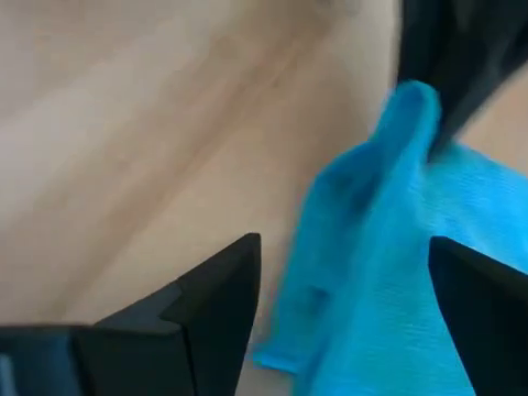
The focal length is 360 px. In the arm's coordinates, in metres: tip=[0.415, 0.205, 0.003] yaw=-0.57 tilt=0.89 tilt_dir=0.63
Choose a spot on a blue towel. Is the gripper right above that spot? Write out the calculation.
Blue towel: at (360, 337)
Going straight down, the gripper lands at: (330, 269)
Gap right in the picture: about 0.012 m
Gap up in the picture: about -0.020 m
Picture right, in the arm's axes = (cos(yaw), sin(yaw)) = (cos(-0.57), sin(-0.57)) = (0.842, -0.540)
Picture up, in the arm's axes = (-sin(yaw), cos(yaw)) = (0.540, 0.842)
Move = gap right * picture right + gap up * picture up = 0.012 * (0.842, -0.540) + (-0.020) * (0.540, 0.842) = (-0.001, -0.023) m
New position = tip + move = (0.415, 0.205) + (-0.001, -0.023) = (0.414, 0.182) m
Distance to move = sqrt((-0.001)^2 + (-0.023)^2) = 0.023 m
Lined up (within 0.02 m)? 0.023 >= 0.02, so no
